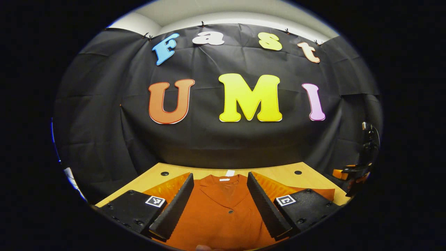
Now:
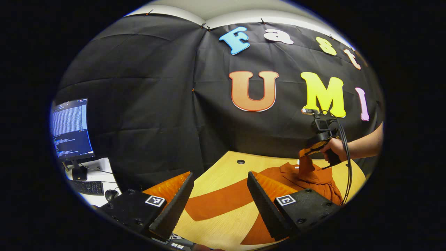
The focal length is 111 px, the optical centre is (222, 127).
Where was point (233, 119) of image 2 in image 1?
[152, 133]
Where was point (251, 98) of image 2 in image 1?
[165, 110]
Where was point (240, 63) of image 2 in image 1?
[161, 74]
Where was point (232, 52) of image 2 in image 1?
[157, 62]
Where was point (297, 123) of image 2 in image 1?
[214, 133]
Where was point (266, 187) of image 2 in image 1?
on the gripper
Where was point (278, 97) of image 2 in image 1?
[192, 107]
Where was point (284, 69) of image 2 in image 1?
[202, 75]
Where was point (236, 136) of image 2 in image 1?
[160, 149]
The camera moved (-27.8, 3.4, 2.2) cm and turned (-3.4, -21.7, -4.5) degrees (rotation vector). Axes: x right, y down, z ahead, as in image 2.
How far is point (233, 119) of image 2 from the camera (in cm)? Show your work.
In image 1: (152, 133)
Lens distortion: too large to triangulate
Depth by eye ≈ 74.8 cm
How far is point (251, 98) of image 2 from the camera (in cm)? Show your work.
In image 1: (165, 110)
Lens distortion: too large to triangulate
Depth by eye ≈ 68.3 cm
